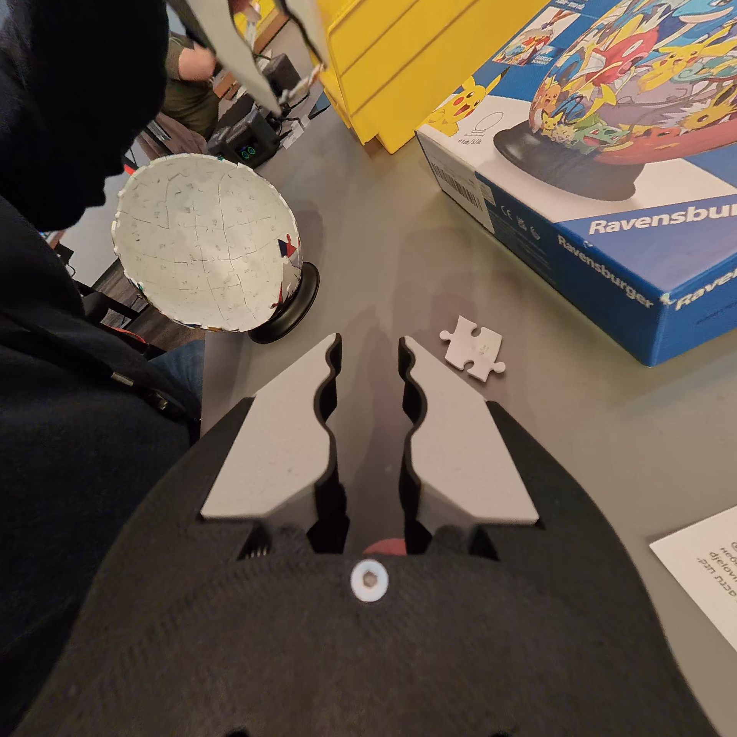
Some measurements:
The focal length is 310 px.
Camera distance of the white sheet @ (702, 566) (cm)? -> Somewhere near 9.4 cm.
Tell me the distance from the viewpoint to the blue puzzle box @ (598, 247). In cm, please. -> Maybe 10.4 cm.
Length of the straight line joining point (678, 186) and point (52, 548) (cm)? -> Best guess: 32.4 cm.
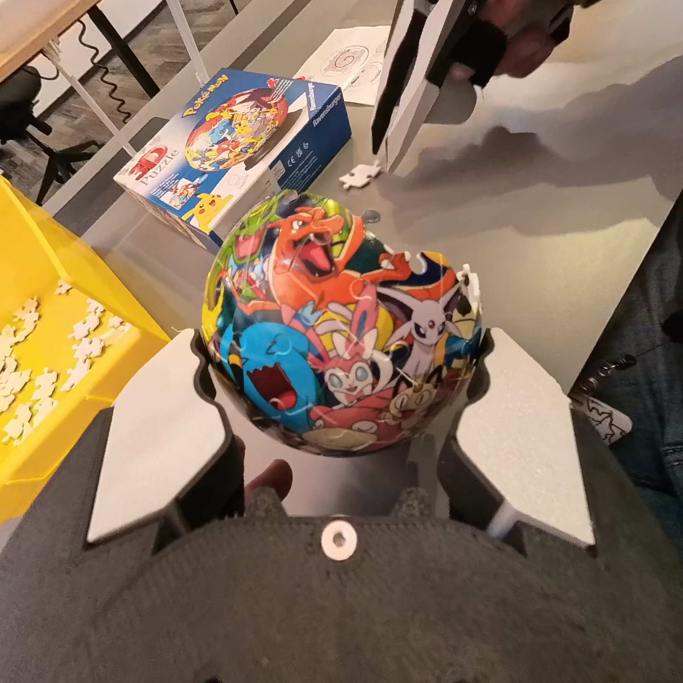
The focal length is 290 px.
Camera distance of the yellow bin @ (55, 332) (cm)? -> Somewhere near 33.2 cm.
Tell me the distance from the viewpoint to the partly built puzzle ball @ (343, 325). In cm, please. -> Maybe 8.3 cm.
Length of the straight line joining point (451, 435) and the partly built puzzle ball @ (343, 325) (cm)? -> Best guess: 4.1 cm.
